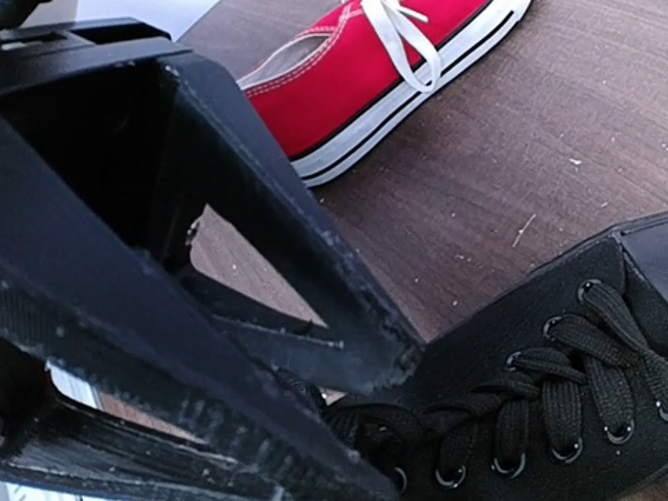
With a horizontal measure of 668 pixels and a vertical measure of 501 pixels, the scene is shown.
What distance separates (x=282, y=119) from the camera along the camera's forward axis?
0.235 meters

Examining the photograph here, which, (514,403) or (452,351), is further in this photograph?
(452,351)

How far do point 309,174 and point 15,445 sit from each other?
213 millimetres

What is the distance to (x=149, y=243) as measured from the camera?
9.8cm

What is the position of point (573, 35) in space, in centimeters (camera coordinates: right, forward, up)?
(14.3, 23.2, 12.6)

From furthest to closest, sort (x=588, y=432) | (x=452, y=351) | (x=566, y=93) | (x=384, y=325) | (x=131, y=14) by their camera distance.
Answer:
(x=131, y=14)
(x=566, y=93)
(x=452, y=351)
(x=588, y=432)
(x=384, y=325)

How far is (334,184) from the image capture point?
0.265m

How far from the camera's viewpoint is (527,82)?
9.19 inches

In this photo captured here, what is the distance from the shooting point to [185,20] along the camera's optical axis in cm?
52.5

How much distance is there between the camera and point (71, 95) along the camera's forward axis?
65 mm

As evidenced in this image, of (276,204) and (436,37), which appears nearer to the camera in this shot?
(276,204)

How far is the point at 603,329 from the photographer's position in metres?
0.123

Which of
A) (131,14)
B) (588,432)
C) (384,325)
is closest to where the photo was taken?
(384,325)

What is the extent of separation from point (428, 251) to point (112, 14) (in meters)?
0.506

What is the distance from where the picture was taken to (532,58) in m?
0.240

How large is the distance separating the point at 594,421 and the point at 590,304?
0.037m

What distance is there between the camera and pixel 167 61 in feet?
0.270

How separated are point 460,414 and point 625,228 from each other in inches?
3.54

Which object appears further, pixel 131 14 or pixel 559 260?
pixel 131 14

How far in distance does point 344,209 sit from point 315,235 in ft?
0.558

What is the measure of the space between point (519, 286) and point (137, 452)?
0.135 meters

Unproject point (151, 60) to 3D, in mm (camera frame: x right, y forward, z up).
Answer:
(-35, 81, 37)

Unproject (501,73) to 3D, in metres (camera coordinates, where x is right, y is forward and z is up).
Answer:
(0.097, 0.245, 0.101)
